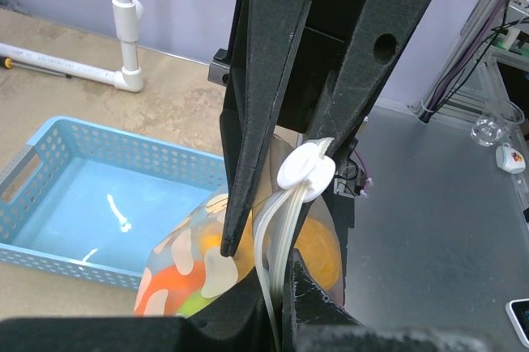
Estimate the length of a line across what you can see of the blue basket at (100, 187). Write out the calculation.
True span ≈ 21.7 cm
Opposite edges: (71, 276), (109, 128)
Apparent span = √((109 − 71)² + (276 − 128)²) = 153 px
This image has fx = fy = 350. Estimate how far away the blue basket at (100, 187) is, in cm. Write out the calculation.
Distance = focal length × true span / apparent span = 350 × 21.7 / 153 = 49.6 cm
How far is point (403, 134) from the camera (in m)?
0.807
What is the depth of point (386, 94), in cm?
86.1
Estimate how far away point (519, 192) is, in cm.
78.3
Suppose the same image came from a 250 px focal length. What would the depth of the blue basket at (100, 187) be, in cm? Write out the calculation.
Distance = focal length × true span / apparent span = 250 × 21.7 / 153 = 35.5 cm
